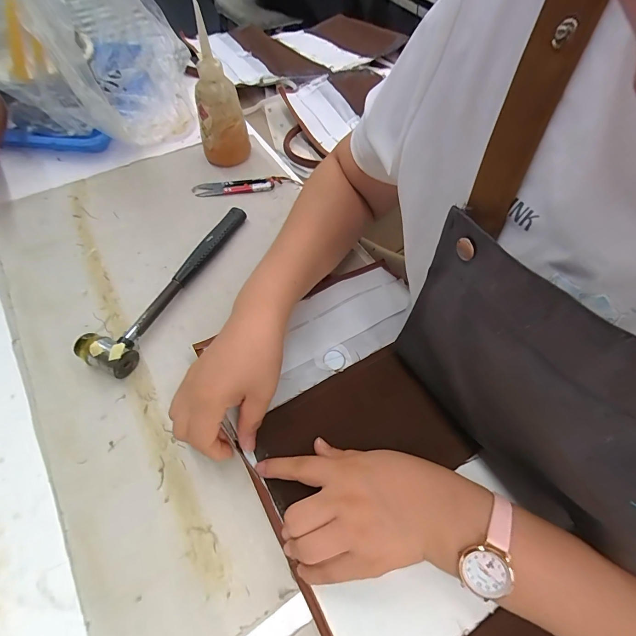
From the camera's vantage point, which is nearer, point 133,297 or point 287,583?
point 287,583

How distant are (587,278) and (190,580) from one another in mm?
326

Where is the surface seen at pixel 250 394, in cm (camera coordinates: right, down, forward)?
(-5.4, 6.0, 27.5)

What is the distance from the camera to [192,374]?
0.941 ft

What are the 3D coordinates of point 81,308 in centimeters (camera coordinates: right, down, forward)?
(-25.8, -1.0, 37.8)

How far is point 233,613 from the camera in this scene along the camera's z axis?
25.2 cm

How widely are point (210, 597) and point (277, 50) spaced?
932 mm

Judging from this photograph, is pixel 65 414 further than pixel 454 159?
Yes

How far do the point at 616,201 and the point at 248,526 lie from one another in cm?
31.8

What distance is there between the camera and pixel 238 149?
0.482 metres

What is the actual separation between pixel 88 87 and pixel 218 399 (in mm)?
445

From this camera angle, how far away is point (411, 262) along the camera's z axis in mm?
274

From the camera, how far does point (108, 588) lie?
10.08 inches

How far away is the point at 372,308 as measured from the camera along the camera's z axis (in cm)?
37.2

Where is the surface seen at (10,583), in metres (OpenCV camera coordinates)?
(-0.229, 0.198, 0.258)

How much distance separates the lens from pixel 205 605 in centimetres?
25.3

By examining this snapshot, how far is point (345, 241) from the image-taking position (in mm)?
368

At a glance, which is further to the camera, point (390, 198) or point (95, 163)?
point (95, 163)

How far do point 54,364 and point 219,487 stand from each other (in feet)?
0.697

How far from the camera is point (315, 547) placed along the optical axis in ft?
0.765

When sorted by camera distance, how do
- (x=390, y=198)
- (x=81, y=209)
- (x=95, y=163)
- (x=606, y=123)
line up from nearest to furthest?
(x=606, y=123), (x=390, y=198), (x=81, y=209), (x=95, y=163)

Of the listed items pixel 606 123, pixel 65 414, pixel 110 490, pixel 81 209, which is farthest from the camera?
pixel 81 209

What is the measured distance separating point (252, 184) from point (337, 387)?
0.310 m
